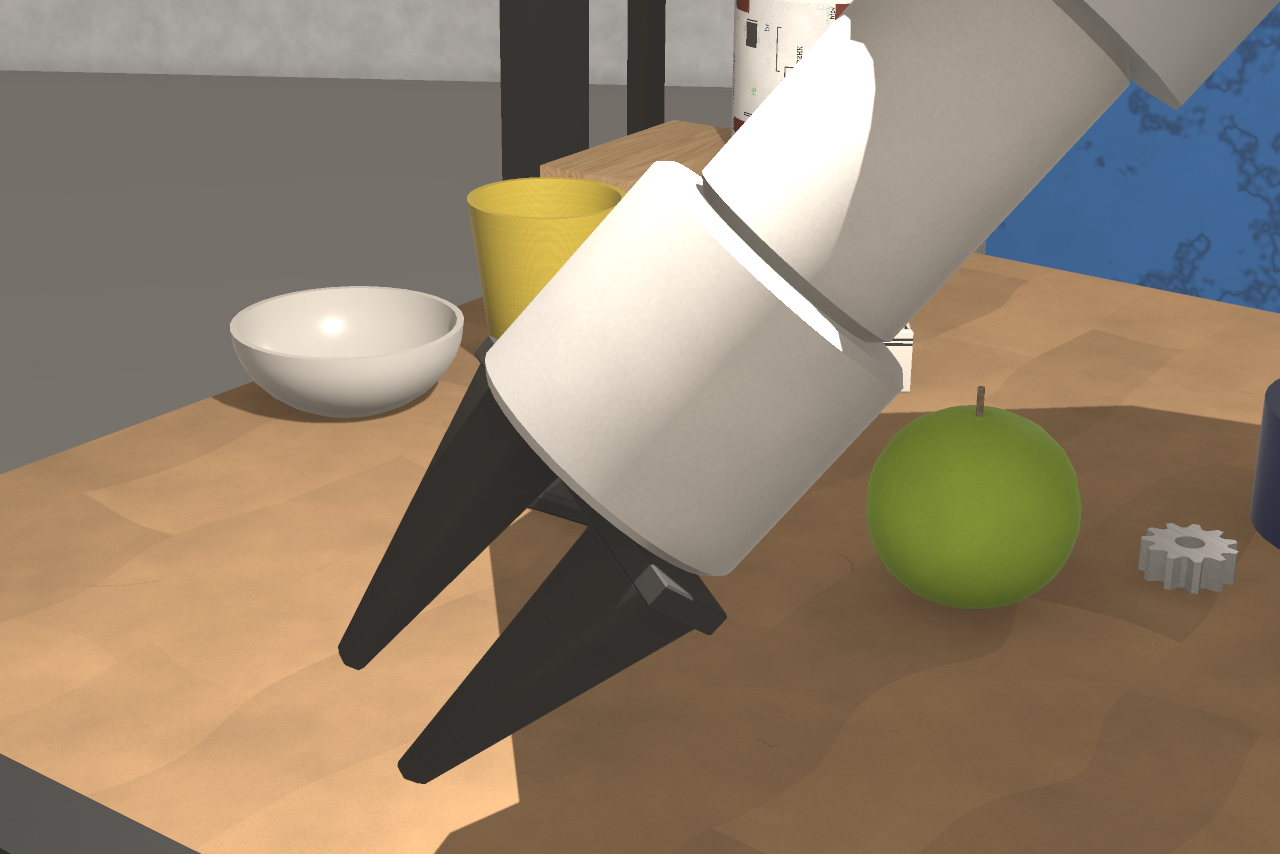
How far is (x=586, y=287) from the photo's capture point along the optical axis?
0.412m

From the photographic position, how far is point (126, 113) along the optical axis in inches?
162.26

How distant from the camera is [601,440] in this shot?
0.404m

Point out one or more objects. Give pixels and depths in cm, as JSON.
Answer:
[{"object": "bowl", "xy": [346, 335], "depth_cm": 92.1}]

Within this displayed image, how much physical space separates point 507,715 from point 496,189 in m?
0.523

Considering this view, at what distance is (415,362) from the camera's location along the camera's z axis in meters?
0.845

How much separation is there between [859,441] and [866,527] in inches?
3.42

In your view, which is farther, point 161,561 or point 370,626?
point 161,561

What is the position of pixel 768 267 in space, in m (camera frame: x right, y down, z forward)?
(0.025, -0.031, 0.402)

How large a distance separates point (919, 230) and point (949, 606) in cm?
32.0

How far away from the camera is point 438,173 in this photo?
145.53 inches

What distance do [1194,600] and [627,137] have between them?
17.47 inches

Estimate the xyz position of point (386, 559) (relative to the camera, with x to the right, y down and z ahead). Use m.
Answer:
(-0.057, 0.030, 0.464)

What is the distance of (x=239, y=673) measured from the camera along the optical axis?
659 millimetres

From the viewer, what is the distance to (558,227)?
87.2cm

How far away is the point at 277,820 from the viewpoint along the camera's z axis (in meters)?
0.579
